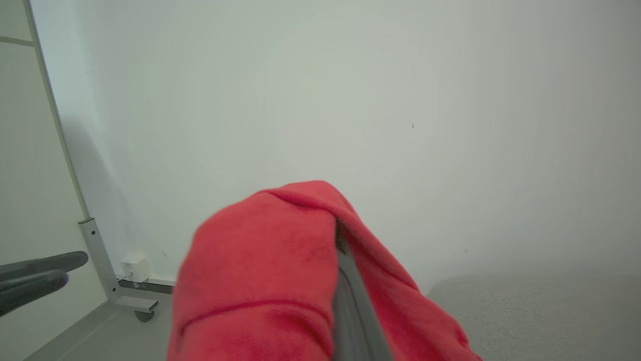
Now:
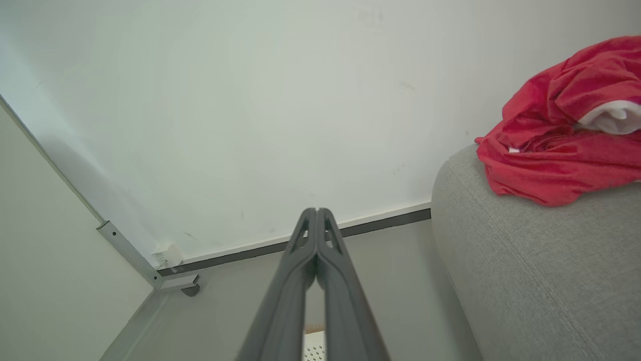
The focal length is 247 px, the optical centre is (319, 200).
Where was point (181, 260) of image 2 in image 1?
[147, 278]
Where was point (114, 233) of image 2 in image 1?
[93, 233]
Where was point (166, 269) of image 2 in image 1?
[128, 281]
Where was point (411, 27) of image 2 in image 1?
[437, 144]
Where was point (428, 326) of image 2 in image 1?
out of view
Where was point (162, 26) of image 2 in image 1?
[218, 69]
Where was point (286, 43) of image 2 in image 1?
[322, 121]
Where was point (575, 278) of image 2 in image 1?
out of view
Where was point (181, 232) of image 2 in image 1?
[159, 251]
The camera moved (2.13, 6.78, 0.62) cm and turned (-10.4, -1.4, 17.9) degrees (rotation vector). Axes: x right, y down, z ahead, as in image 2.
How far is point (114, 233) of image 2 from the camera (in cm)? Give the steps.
Match in image 1: (93, 233)
Lens distortion: too large to triangulate
Depth by eye ~ 81.3 cm
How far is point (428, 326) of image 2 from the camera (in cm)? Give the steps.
Match in image 1: out of view, so can't triangulate
Depth by eye ~ 53.5 cm
